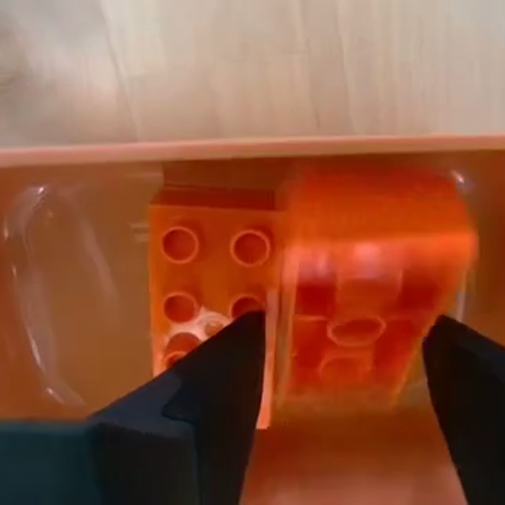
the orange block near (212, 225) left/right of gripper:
left
